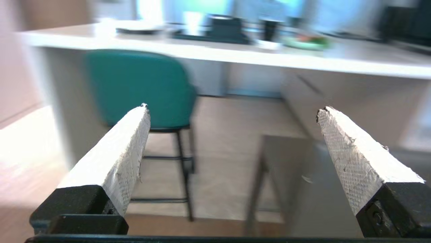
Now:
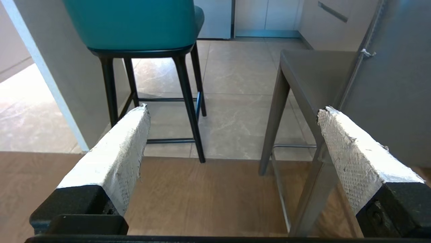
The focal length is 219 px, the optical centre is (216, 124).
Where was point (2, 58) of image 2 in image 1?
[8, 107]
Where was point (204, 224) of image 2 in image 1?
out of view
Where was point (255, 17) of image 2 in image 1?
[244, 79]
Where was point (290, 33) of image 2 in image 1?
[273, 94]
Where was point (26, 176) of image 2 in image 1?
[16, 232]
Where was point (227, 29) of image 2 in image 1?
[217, 87]
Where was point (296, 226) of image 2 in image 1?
out of view
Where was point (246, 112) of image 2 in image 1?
[233, 171]
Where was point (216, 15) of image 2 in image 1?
[210, 76]
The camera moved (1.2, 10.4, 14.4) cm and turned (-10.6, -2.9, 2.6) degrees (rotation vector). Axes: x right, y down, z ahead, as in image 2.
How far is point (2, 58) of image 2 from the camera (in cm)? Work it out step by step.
Same point in image 1: (8, 107)
Lens distortion: small
With the camera's turn undone = (8, 107) rotated by (10.6, 2.9, -2.6) degrees = (21, 76)
Disparity in x = 21 - 2 = 19 px
Pixels from centre = 21 - 216 = -195 px
Depth = (focal length * move right - pixels from centre * move ahead) / disparity = (219 * 1.2 - (-195) * 14.4) / 19 = (262.8 - (-2808)) / 19 = 3070.8 / 19 = 161.6 cm
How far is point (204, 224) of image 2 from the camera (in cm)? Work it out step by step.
Same point in image 1: out of view, so can't triangulate
Depth by eye ≈ 80.6 cm
